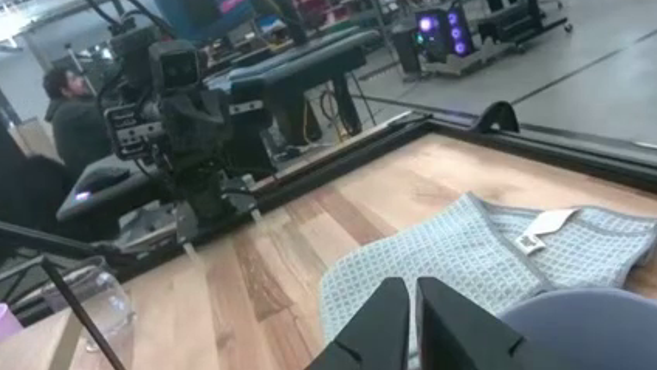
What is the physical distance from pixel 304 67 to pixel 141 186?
1.419 ft

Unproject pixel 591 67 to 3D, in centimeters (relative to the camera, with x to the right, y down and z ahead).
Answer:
(189.7, -85.1, 353.9)

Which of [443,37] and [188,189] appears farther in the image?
[443,37]

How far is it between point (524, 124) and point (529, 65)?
1260 mm

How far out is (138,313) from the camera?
0.618 metres

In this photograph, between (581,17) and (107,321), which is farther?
(581,17)

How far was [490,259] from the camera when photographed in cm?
39.8

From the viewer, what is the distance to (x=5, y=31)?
167.68 inches

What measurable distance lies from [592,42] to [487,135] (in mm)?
4009

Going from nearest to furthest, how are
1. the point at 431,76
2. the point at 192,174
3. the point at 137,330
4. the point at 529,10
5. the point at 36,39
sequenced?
the point at 137,330 < the point at 192,174 < the point at 36,39 < the point at 529,10 < the point at 431,76

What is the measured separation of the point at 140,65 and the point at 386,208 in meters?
0.340

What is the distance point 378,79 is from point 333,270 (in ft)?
18.950

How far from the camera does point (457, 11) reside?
4.762 meters

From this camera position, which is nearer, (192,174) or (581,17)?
(192,174)

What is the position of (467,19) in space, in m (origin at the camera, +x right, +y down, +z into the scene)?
(1.332, -1.583, 4.800)

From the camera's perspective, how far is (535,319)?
0.198 m

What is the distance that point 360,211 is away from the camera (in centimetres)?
63.8

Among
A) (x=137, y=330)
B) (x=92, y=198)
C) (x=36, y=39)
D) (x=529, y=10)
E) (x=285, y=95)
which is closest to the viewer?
(x=137, y=330)

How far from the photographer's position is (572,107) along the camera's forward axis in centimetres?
305.9

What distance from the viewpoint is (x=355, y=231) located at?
23.21 inches

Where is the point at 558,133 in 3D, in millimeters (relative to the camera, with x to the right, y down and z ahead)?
(1320, -293, 2811)

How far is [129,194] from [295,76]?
0.432m

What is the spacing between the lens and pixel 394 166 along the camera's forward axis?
739 mm
